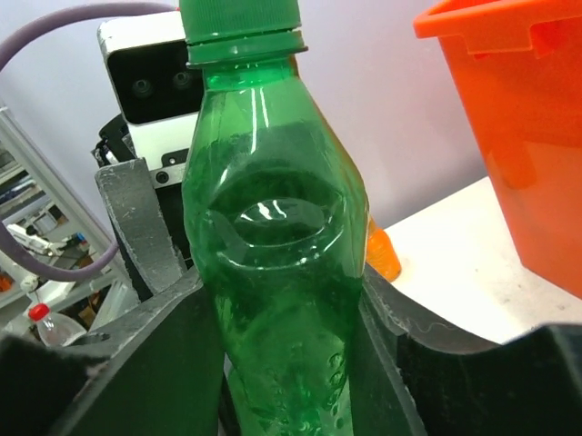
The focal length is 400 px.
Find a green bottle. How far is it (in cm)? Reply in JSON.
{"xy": [275, 200], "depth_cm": 9.7}
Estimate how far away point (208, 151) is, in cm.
9.8
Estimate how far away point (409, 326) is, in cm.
8.3
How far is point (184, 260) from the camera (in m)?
0.169
